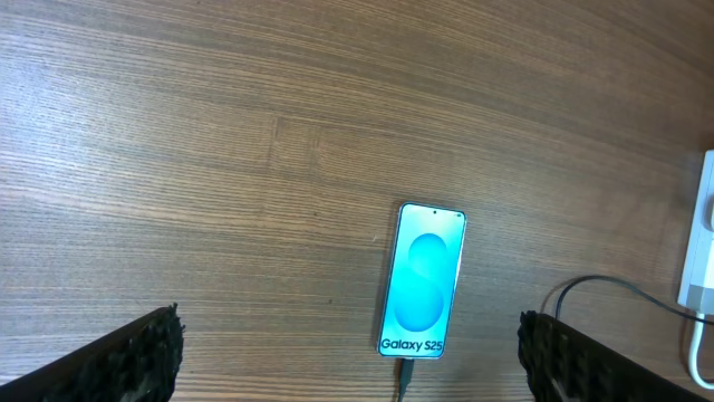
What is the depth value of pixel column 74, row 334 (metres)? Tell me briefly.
Somewhere near 0.271 meters.
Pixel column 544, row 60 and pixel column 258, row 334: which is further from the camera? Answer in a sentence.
My answer is pixel column 544, row 60.
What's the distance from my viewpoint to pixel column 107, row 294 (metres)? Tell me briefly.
0.276 meters, roughly.
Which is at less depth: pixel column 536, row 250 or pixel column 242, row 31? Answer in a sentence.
Pixel column 242, row 31 is closer to the camera.
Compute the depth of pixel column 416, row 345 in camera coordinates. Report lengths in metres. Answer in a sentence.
The depth is 0.345 meters.
